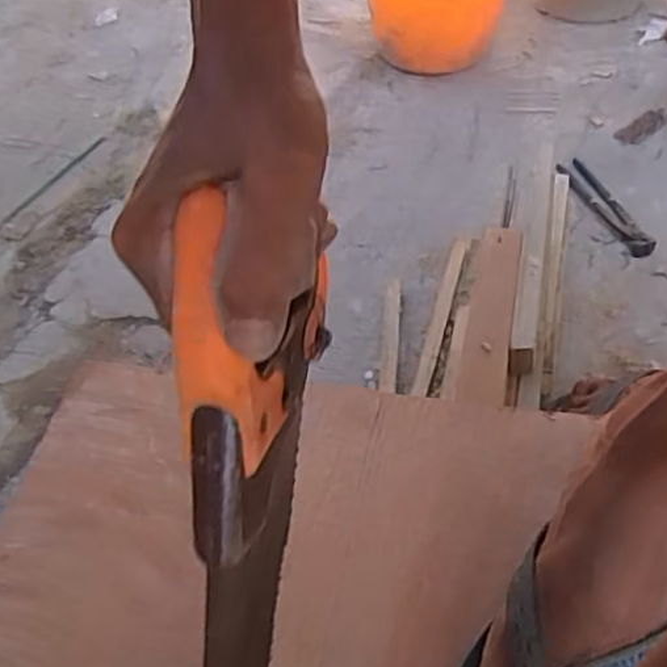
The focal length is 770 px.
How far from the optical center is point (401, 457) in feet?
1.830

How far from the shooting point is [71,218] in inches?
48.46

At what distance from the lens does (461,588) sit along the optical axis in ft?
1.600

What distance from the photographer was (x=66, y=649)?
49.7cm

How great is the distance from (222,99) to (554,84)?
1.125 m

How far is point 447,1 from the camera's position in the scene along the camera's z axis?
1292 millimetres

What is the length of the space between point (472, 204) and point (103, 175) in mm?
610

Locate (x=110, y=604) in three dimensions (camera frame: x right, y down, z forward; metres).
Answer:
(-0.149, 0.184, 0.516)

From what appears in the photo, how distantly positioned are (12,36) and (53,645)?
1.506 metres

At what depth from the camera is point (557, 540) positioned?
1.408 feet

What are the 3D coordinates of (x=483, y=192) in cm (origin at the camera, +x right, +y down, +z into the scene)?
(21.9, -20.1, 112.3)

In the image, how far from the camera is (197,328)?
0.282 metres

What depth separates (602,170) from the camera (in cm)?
114.7

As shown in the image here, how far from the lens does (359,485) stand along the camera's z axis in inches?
21.51

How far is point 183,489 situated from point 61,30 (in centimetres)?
140.7

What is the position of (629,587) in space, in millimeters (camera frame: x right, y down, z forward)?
(161, 139, 410)
